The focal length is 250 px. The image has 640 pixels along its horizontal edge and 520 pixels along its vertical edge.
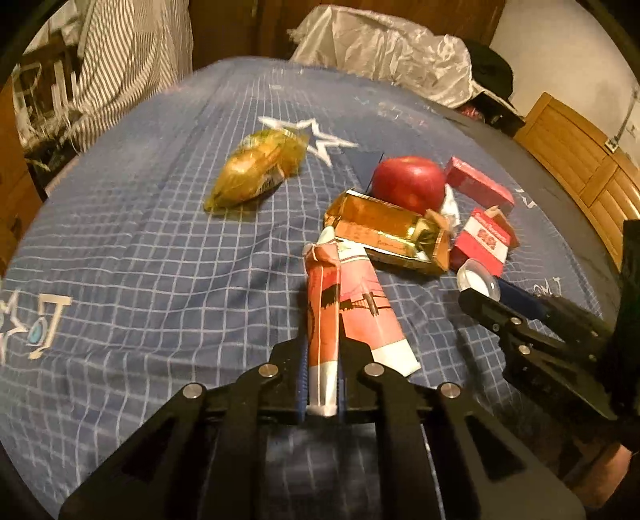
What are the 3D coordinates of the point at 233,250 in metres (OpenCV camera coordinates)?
(-0.057, -0.011, 0.151)

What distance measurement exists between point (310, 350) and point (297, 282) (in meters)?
0.060

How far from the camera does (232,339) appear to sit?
0.369 feet

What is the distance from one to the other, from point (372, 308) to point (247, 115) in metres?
0.339

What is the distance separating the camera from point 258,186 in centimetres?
17.2

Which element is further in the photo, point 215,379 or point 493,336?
point 493,336

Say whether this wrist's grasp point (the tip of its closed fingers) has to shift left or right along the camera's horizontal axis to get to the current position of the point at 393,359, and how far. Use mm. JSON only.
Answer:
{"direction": "right", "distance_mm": 34}

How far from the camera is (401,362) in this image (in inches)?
4.37

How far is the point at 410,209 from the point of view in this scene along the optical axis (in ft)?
0.646

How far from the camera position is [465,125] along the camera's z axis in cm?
79.1

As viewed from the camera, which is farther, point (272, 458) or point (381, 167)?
point (381, 167)

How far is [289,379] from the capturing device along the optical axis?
7.7 cm

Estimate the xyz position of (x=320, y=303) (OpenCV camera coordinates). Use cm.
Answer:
(-0.1, 1.6, 10.6)

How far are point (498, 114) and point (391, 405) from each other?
5.908 ft

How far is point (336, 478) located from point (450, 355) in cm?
10.7

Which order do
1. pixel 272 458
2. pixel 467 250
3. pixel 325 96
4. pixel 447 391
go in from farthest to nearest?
pixel 325 96 > pixel 467 250 > pixel 272 458 > pixel 447 391

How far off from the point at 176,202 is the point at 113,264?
0.240 ft

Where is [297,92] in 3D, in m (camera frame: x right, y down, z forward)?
(-0.056, -0.386, 0.441)

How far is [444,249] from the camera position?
166 millimetres

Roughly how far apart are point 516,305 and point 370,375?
0.151 metres

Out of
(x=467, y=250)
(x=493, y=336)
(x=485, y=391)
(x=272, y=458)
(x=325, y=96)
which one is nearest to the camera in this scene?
(x=272, y=458)

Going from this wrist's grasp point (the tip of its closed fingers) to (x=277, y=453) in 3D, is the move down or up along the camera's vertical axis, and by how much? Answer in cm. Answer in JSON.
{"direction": "down", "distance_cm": 5.1}

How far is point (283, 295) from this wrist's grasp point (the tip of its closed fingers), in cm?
3.1

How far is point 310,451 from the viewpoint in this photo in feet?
0.303

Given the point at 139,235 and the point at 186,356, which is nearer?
the point at 186,356

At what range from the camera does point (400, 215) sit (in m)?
0.174

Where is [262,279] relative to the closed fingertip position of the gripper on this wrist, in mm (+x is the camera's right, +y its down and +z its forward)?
(-35, -27, 12)
